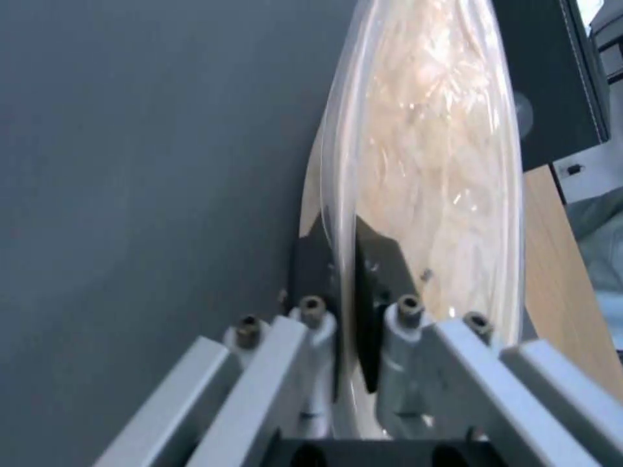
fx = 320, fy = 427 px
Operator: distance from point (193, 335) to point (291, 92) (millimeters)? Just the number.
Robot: 112
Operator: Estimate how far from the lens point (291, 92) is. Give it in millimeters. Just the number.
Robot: 181
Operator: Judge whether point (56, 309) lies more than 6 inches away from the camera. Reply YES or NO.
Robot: NO
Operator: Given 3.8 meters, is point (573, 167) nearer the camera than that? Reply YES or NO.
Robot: YES
